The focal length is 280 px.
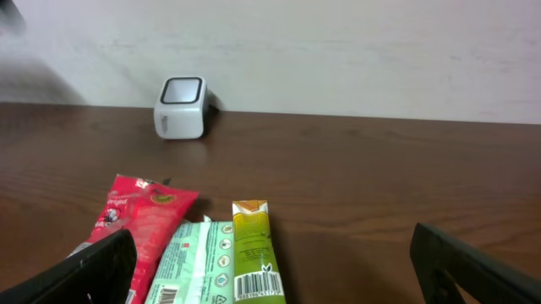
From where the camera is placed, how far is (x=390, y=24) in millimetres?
501

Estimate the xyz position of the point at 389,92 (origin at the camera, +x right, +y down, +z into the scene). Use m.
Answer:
(0.250, -0.121, 0.564)

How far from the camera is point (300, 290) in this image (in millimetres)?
258

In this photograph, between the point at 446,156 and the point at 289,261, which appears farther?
the point at 446,156

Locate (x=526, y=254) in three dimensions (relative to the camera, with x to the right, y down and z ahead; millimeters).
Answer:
(275, 111, 290)

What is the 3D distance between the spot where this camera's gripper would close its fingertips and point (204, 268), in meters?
0.183

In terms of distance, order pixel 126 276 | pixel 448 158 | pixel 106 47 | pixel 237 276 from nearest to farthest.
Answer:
pixel 126 276, pixel 237 276, pixel 448 158, pixel 106 47

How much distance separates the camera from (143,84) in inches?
24.59

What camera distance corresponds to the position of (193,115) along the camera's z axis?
0.487 m

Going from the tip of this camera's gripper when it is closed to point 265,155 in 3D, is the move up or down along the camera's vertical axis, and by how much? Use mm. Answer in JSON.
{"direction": "up", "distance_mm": 26}

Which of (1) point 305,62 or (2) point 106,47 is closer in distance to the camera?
(1) point 305,62

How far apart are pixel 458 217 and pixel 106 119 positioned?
664 mm

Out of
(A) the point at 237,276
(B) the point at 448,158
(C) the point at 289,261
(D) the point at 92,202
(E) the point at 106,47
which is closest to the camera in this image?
(A) the point at 237,276

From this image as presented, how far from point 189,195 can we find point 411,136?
1.378 feet

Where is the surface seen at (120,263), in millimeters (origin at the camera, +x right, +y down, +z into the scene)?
(-47, 35, 86)

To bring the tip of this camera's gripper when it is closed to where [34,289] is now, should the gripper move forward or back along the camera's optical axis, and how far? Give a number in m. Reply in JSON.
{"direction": "back", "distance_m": 0.036}

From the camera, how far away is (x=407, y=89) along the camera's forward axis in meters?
0.557

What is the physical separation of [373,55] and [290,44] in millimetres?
163

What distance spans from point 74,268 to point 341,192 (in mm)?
348

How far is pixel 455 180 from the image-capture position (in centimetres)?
40.0

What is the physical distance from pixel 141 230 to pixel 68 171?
245 mm

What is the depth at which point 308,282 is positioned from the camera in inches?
10.45

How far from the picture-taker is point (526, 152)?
46.6 cm

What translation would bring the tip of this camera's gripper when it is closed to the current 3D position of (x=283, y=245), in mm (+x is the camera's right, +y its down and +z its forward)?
(17, 70, 209)

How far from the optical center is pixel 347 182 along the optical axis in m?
0.398

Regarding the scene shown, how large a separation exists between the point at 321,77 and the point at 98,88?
0.518 meters
